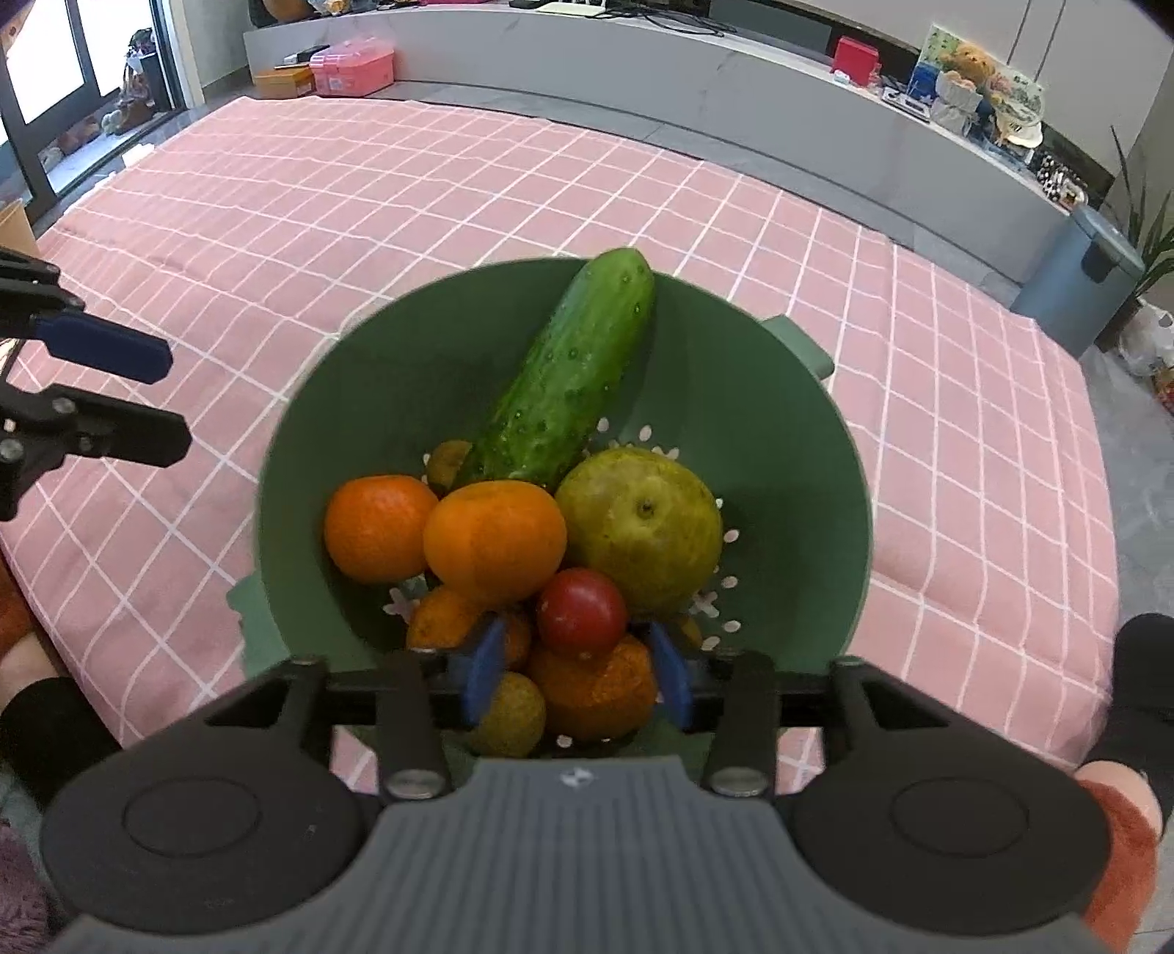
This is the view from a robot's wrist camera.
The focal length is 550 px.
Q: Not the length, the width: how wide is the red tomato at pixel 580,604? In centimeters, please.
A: About 2.6 centimeters
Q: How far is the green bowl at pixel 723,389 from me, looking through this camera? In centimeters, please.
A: About 21.5 centimeters
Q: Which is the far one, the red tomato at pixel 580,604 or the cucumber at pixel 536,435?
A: The cucumber
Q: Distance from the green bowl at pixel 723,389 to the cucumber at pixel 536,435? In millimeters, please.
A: About 82 millimeters
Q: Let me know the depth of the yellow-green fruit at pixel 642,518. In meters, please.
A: About 0.166 meters
